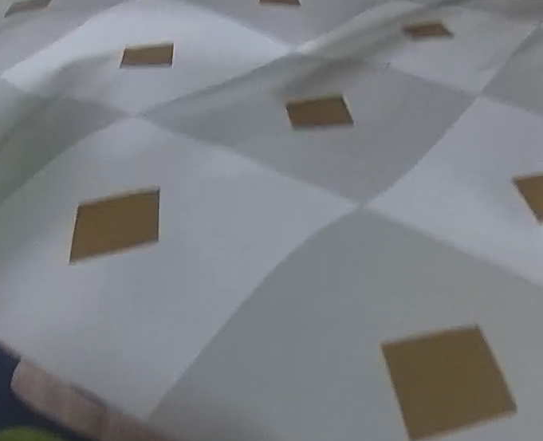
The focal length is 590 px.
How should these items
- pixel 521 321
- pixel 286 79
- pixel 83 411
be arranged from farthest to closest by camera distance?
pixel 286 79 > pixel 521 321 > pixel 83 411

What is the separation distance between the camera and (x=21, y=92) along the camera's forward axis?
44.9 cm

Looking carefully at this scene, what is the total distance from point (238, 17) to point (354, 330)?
0.415 metres

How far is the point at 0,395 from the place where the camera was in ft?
0.675

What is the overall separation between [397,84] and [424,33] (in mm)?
117

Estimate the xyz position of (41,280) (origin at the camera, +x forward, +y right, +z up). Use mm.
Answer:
(260, -107, -24)

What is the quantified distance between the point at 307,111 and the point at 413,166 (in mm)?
96

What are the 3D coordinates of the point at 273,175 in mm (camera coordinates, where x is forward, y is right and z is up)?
(333, 1, 25)

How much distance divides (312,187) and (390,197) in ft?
0.148

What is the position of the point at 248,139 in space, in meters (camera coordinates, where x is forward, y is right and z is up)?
(0.382, -0.015, 0.052)

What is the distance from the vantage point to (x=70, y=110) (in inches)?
15.79

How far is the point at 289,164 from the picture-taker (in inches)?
14.11

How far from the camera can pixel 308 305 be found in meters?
0.240

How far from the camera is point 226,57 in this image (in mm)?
500

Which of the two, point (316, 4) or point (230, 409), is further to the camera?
point (316, 4)

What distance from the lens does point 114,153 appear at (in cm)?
34.1

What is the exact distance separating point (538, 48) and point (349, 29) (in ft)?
0.592

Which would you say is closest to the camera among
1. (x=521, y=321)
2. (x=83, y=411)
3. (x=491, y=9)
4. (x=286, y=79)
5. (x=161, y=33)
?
(x=83, y=411)

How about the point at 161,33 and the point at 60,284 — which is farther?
the point at 161,33

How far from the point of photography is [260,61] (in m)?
0.501

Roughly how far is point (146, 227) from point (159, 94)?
0.179m

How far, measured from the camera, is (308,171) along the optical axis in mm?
355

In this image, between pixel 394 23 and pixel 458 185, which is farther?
pixel 394 23
